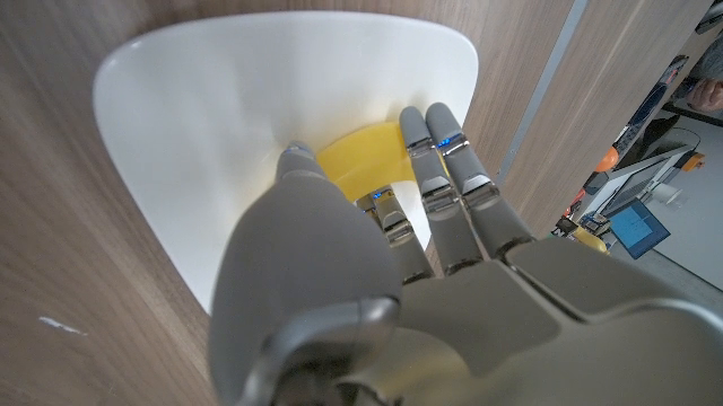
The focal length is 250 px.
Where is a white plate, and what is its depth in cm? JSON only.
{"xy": [193, 124], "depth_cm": 11.3}
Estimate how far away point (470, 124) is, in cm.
22.7
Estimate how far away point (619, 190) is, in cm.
123.0
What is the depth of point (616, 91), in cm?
31.6
